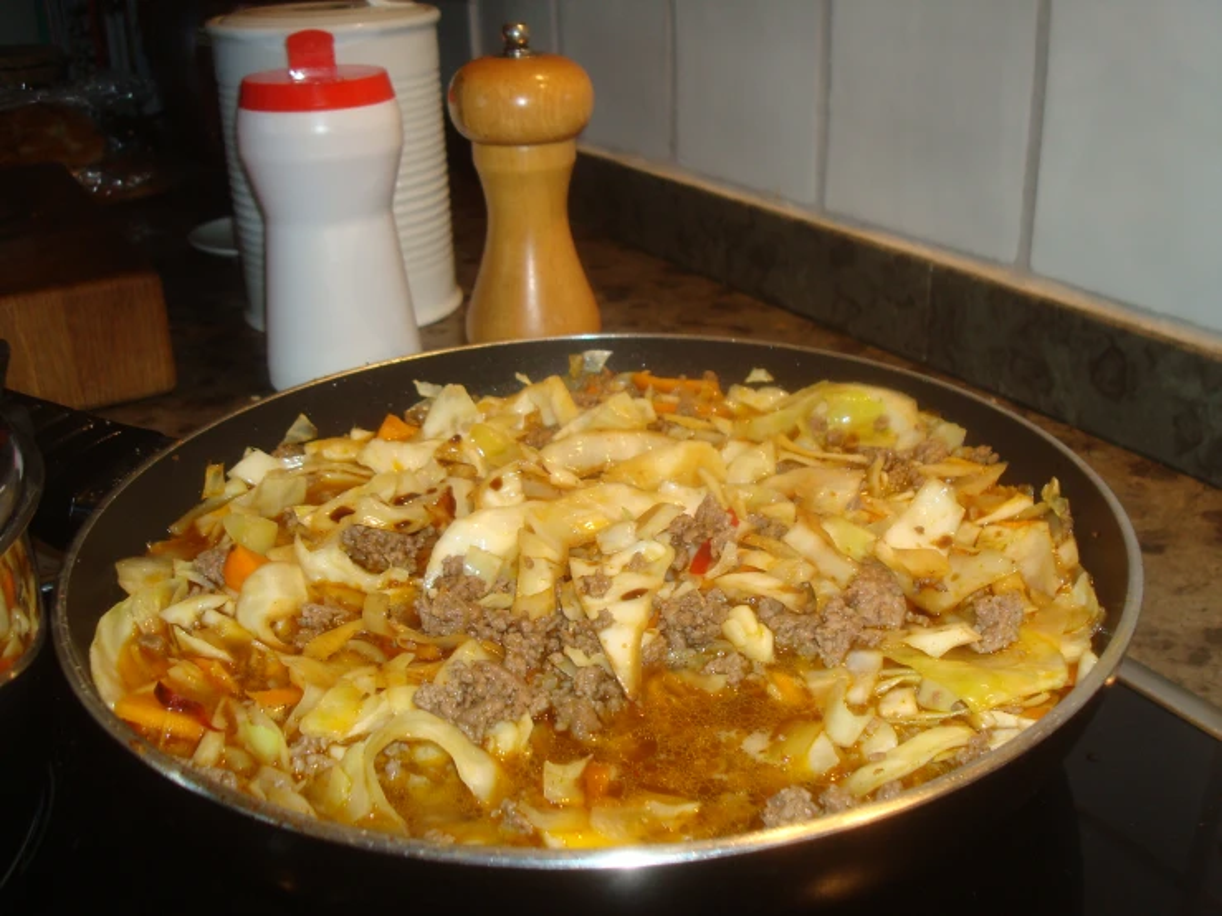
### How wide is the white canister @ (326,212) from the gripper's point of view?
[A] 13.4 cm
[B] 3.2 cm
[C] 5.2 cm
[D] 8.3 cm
[C]

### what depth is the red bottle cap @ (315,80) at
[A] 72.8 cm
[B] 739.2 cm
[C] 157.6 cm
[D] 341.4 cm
[A]

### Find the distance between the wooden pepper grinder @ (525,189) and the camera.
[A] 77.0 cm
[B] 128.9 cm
[A]

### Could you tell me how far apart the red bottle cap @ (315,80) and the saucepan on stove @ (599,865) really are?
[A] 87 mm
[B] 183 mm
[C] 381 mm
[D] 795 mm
[C]

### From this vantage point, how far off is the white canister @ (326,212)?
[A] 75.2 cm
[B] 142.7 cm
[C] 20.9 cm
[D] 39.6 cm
[A]

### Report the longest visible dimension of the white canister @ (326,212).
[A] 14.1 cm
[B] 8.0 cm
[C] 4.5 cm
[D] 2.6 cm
[A]

